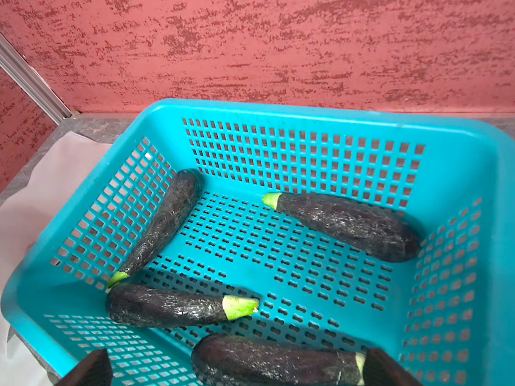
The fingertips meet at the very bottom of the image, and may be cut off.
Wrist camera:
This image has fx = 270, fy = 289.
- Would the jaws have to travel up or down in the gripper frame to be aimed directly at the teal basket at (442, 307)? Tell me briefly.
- Move down.
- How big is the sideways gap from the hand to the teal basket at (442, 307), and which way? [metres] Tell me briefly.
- Roughly 0.13 m to the right.
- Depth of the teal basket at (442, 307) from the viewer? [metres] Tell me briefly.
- Somewhere near 0.18 m.
